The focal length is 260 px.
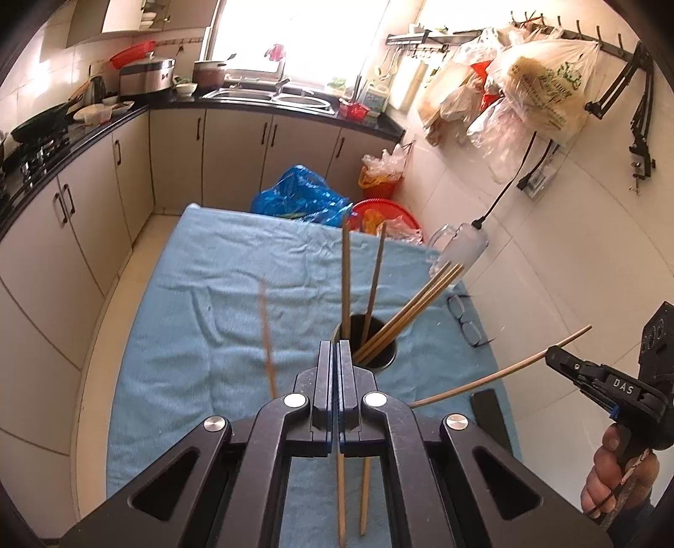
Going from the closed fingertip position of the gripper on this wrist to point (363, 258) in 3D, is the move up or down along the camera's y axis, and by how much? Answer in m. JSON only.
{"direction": "up", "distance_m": 0.085}

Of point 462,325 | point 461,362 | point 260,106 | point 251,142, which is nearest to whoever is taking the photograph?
point 461,362

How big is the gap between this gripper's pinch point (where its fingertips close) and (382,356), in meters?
0.217

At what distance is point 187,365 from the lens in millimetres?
305

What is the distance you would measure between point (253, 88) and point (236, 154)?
599 mm

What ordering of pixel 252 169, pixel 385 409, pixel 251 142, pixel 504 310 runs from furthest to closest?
1. pixel 252 169
2. pixel 251 142
3. pixel 504 310
4. pixel 385 409

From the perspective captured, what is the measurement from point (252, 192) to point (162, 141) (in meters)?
0.647

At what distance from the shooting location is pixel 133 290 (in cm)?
104.5

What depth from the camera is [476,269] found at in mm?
742

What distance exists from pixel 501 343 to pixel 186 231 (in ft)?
2.738

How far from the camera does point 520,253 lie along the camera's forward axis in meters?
0.574

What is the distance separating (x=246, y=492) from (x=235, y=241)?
49.7cm

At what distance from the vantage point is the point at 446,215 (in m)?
0.900

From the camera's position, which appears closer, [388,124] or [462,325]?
[462,325]

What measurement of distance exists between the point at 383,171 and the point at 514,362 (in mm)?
995

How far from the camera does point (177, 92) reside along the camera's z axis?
3.198ft

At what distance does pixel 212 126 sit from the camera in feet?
3.520

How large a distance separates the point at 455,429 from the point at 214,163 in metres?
1.554

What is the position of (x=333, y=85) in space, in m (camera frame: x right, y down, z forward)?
(-0.012, -1.355, 1.422)

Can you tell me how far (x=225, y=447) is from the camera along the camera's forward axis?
5.9 centimetres

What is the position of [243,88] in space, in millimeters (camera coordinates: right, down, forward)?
(-607, -1276, 1290)

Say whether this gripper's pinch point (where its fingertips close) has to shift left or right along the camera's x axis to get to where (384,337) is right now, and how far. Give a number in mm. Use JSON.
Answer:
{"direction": "right", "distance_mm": 64}

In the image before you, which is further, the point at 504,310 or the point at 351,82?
the point at 351,82

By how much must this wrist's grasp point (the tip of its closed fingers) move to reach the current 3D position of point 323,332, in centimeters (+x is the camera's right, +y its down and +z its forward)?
(-1.9, 4.9, 28.6)

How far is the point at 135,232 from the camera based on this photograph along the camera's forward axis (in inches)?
45.90

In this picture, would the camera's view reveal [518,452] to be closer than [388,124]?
Yes

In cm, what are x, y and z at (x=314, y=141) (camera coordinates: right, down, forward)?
(-11.3, -74.9, 124.0)
